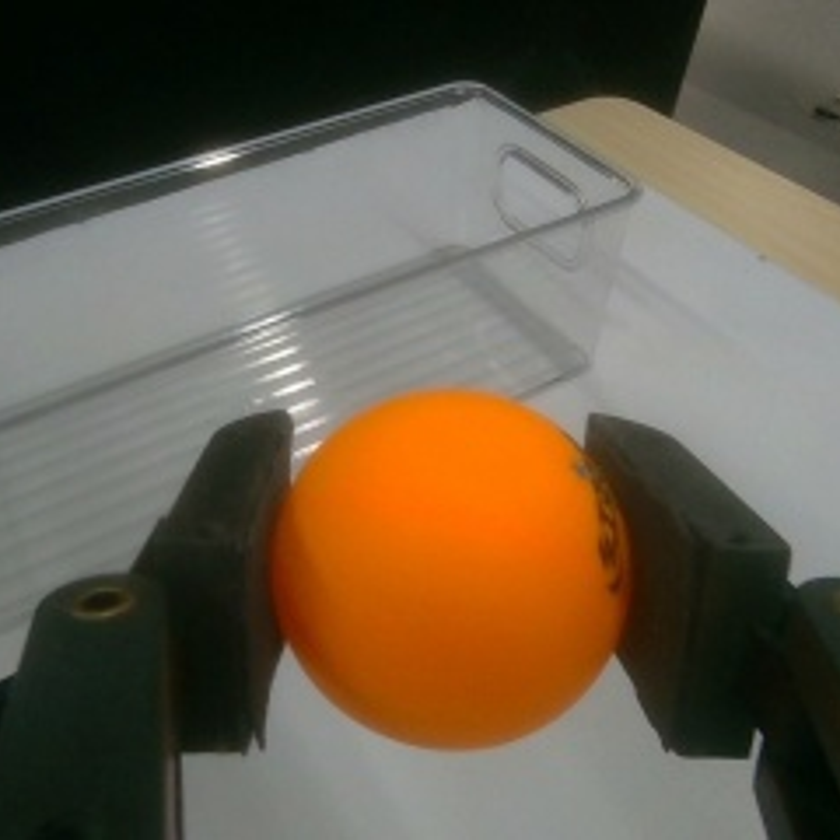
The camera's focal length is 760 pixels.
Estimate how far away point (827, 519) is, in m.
0.24
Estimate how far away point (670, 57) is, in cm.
124.8
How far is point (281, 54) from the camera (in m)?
1.04
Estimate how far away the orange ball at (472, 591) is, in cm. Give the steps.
Physical size ≈ 3.3 cm
Edges: (325, 444), (575, 694)
Apparent size = √((575 − 325)² + (694 − 444)²) = 354 px
Distance = focal length × physical size ÷ apparent size = 760 × 3.3 ÷ 354 = 7.1 cm
